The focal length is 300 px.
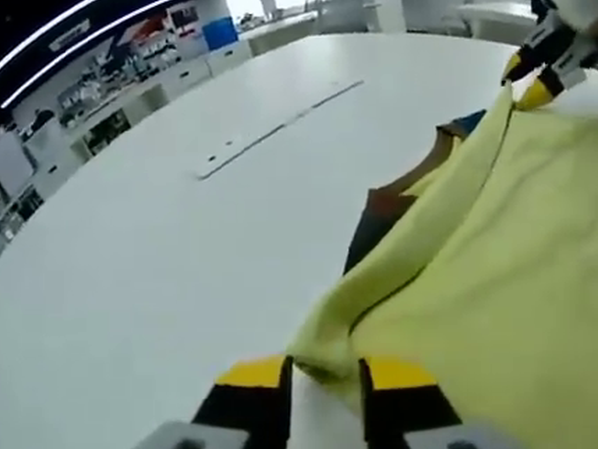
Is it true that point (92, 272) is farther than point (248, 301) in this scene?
Yes

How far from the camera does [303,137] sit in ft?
1.08

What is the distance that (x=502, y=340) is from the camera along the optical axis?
0.11 m

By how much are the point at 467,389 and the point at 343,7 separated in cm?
295.6

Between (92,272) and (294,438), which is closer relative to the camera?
(294,438)

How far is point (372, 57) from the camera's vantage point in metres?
0.52

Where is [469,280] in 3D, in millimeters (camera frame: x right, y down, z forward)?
(92, 30, 139)

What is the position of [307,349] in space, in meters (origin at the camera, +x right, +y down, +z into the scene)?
(0.003, 0.057, 0.127)

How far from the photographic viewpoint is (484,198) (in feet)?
0.58

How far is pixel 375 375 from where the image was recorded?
9.0cm

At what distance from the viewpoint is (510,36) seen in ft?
4.65

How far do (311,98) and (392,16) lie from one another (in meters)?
4.11

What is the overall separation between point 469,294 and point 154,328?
211 mm

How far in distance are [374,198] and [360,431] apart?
0.518 ft

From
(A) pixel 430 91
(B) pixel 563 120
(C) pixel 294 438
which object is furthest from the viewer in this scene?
(A) pixel 430 91

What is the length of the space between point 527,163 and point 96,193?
63.7 cm

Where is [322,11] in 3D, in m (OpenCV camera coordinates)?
(0.176, -2.006, 2.250)

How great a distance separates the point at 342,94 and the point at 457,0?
448.2 centimetres

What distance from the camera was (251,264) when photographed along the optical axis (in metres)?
0.21

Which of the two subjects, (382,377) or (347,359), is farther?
(347,359)

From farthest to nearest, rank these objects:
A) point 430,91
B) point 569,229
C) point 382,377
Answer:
point 430,91, point 569,229, point 382,377

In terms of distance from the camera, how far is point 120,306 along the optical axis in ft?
0.73

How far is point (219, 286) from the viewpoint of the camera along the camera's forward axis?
203 mm
